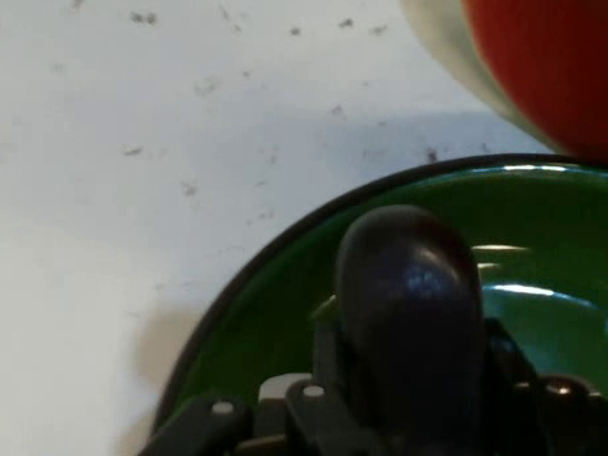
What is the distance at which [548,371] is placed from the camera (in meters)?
0.26

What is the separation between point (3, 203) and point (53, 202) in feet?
0.06

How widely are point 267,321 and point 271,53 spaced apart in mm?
96

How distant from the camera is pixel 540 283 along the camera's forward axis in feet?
0.85

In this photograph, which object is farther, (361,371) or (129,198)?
(129,198)

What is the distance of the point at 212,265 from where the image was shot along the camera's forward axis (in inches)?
10.64

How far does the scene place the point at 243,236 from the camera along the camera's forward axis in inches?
10.66

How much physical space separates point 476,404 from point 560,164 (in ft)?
0.32

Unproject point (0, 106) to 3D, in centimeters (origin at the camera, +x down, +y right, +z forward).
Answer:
(-4.4, -10.9, 28.2)

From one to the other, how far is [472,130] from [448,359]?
0.412 ft

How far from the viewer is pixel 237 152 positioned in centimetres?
27.4

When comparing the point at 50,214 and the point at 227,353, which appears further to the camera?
the point at 50,214

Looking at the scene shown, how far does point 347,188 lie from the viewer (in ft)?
0.89

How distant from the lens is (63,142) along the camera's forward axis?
279mm

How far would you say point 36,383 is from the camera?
26.9cm

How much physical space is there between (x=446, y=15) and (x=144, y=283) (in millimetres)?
139

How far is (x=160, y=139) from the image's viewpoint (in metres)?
0.28

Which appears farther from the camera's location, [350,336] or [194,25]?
[194,25]

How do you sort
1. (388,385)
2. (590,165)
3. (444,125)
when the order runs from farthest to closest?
1. (444,125)
2. (590,165)
3. (388,385)

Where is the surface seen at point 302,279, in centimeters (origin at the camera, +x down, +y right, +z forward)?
(1.6, -0.1, 24.7)

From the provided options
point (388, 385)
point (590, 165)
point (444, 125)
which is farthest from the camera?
point (444, 125)

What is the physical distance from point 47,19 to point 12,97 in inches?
1.24

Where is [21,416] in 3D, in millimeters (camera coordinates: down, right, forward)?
(64, -96, 268)
